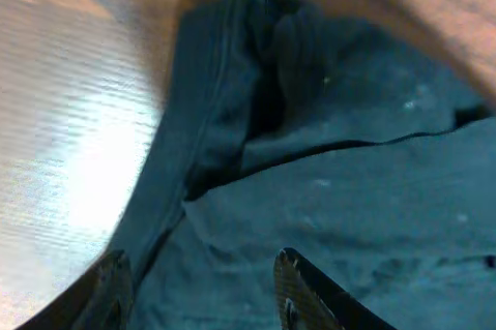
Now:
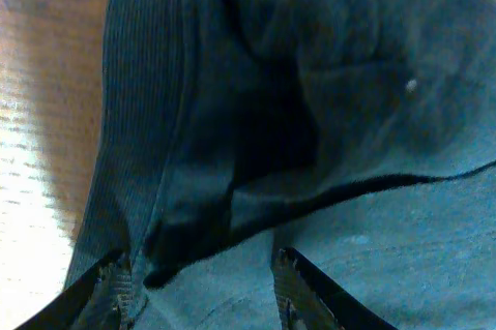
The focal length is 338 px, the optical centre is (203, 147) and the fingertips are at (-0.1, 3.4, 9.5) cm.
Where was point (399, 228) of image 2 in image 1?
[351, 176]
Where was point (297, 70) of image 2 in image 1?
[278, 71]
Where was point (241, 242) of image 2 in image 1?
[247, 177]
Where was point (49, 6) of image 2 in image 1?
[140, 21]
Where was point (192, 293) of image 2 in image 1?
[213, 209]
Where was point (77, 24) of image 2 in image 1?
[155, 32]
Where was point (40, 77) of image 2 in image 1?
[132, 63]
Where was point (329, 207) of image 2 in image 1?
[306, 158]
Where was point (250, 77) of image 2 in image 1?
[257, 71]
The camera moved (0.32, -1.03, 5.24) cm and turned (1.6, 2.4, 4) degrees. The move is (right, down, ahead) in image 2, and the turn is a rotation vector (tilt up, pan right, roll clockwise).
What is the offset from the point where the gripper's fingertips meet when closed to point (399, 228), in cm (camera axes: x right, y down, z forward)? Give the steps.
Match in image 1: (351, 176)
Lens distortion: small
Without the rotation = (351, 176) rotated by (-1.6, -2.4, -4) degrees = (337, 175)
Disparity in x = 337 - 399 = -62 px
Pixels from centre = 337 - 203 = 134 px
Depth = (focal length * move right - pixels from centre * move ahead) / disparity = (338 * 0.32 - 134 * 5.24) / (-62) = (108.16 - 702.16) / (-62) = -594 / (-62) = 9.6 cm
Right of the camera = (x - centre x) * depth / focal length = (399 - 203) * 9.6 / 338 = 5.6 cm
Down from the camera = (y - centre y) * depth / focal length = (228 - 147) * 9.6 / 338 = 2.3 cm
Offset = (right, down, depth) - fingertips = (5.6, 2.3, 9.6) - (-0.1, 3.4, 9.5) = (5.7, -1.1, 0.1) cm
If I closed now, would that point be between the fingertips? no
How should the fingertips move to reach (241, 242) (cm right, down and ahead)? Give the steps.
Match in image 1: (247, 177)
Lens distortion: small
Without the rotation = (247, 177) rotated by (-1.6, -2.4, -4) degrees = (235, 184)
Disparity in y = 184 - 242 = -58 px
Pixels from centre = 184 - 147 = 37 px
Depth = (focal length * move down - pixels from centre * move ahead) / disparity = (338 * (-1.03) - 37 * 5.24) / (-58) = (-348.14 - 193.88) / (-58) = -542.02 / (-58) = 9.3 cm
Right of the camera = (x - centre x) * depth / focal length = (241 - 203) * 9.3 / 338 = 1.0 cm
Down from the camera = (y - centre y) * depth / focal length = (242 - 147) * 9.3 / 338 = 2.6 cm
Offset = (right, down, depth) - fingertips = (1.0, 2.6, 9.3) - (-0.1, 3.4, 9.5) = (1.1, -0.8, -0.2) cm
If I closed now, would that point be between the fingertips? yes
